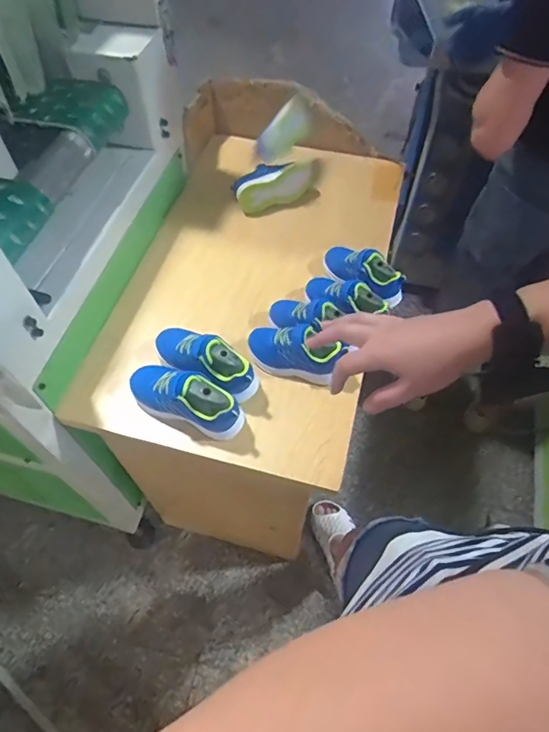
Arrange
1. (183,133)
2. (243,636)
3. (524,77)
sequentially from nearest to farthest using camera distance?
(524,77) → (183,133) → (243,636)

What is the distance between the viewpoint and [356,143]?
3.530ft

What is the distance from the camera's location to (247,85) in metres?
1.042

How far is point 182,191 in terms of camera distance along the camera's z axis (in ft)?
3.407

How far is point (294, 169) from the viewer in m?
1.006

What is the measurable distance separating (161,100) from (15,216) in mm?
398

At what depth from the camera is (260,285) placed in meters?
0.919

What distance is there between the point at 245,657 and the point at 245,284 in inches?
36.19

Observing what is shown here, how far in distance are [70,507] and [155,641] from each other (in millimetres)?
420

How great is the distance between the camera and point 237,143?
1.100 m

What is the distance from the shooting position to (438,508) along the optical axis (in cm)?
141.3

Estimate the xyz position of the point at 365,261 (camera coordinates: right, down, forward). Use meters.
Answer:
(0.159, -0.183, 0.835)

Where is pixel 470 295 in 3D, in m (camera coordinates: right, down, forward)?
(0.470, -0.168, 1.151)

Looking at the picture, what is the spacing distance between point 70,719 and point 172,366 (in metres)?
0.941

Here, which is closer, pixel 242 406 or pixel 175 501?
pixel 242 406

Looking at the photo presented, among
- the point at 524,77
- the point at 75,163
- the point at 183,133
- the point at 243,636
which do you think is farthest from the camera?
the point at 243,636

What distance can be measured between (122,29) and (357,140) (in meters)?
0.524

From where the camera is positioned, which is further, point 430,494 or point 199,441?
point 430,494

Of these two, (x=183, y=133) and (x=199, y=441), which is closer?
(x=199, y=441)

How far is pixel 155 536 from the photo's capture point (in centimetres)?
134.2

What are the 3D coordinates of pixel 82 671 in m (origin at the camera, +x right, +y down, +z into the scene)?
(-0.478, 0.762, 1.151)

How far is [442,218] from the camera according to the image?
149.4cm

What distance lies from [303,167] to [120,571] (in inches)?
44.93
